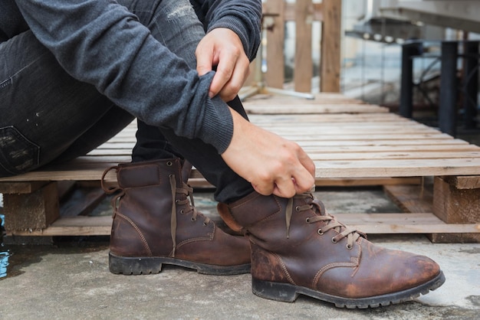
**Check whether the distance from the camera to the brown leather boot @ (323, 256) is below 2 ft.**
no

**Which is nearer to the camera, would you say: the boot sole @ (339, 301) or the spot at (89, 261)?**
boot sole @ (339, 301)

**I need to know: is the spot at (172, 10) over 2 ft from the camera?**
yes

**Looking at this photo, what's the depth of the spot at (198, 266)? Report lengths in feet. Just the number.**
4.9

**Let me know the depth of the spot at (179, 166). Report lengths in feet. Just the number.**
4.9

